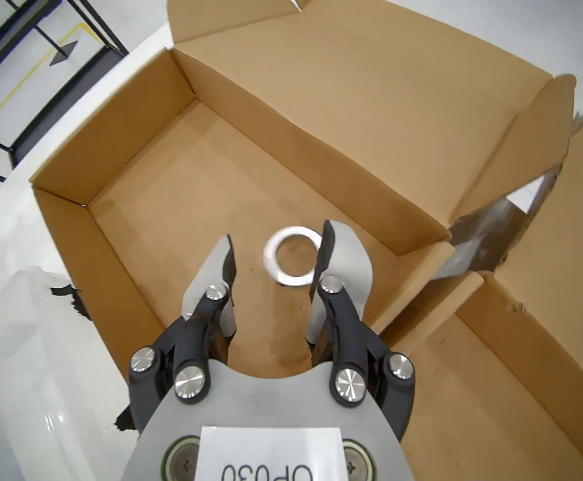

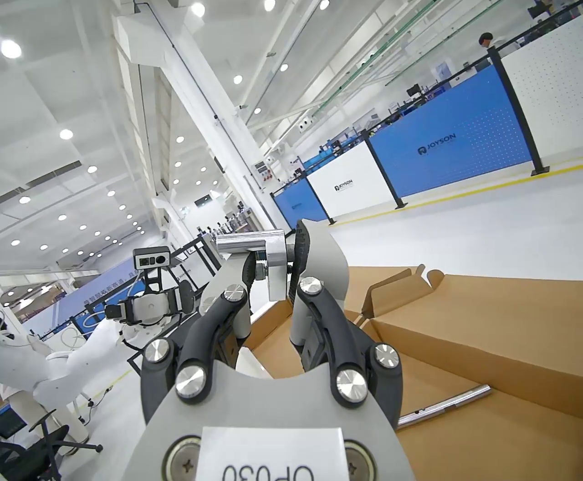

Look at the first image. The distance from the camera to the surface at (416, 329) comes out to 11.4 cm.
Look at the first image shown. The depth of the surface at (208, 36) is 21.9 cm.
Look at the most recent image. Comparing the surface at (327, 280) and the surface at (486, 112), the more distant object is the surface at (486, 112).
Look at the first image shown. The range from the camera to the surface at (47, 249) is 26.5 cm.
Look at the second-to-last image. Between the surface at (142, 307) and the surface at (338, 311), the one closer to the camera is the surface at (338, 311).
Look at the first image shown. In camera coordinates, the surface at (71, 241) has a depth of 19.8 cm.
